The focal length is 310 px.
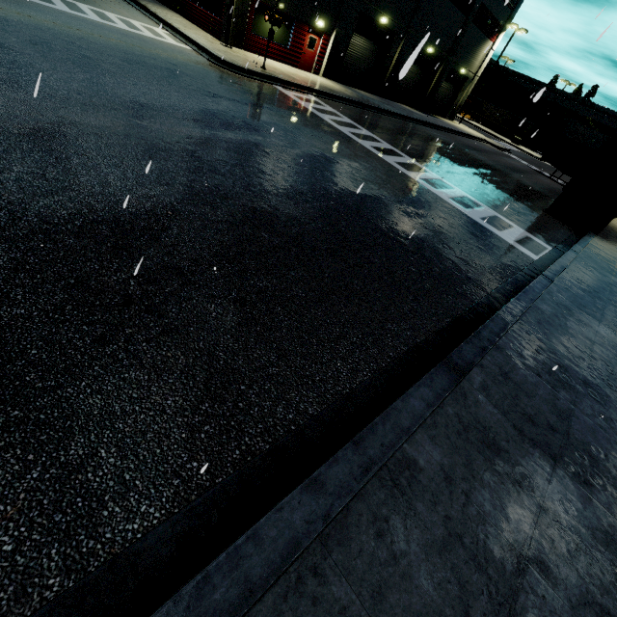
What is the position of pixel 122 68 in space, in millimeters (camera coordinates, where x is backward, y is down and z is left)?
(-9055, -7032, 5447)

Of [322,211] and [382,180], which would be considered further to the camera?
[382,180]

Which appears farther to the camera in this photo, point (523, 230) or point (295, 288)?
point (523, 230)

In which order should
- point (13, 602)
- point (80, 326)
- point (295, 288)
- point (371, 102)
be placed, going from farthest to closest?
point (371, 102) > point (295, 288) > point (80, 326) > point (13, 602)

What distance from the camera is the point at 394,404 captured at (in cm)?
325

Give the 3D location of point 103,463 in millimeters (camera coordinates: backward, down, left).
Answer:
(-2283, 1145, 1516)

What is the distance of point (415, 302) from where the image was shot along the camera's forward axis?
5430 mm

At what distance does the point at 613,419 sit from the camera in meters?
4.49

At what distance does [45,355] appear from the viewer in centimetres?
268

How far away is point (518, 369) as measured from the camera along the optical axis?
4559 mm

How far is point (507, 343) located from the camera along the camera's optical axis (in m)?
4.99

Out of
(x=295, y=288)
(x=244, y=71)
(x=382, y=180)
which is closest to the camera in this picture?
(x=295, y=288)

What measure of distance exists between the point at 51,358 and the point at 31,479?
39.6 inches

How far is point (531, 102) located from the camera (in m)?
61.8

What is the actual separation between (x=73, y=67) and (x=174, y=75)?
141 inches

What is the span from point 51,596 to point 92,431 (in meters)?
0.96

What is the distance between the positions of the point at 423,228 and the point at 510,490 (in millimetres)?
6610

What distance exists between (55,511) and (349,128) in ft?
53.0

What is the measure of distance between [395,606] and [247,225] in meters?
5.01

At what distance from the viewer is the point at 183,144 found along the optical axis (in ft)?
22.3

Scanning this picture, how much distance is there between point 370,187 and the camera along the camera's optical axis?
920cm

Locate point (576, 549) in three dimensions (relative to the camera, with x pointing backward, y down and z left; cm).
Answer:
(-281, 220, -244)

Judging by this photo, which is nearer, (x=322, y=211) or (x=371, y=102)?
(x=322, y=211)
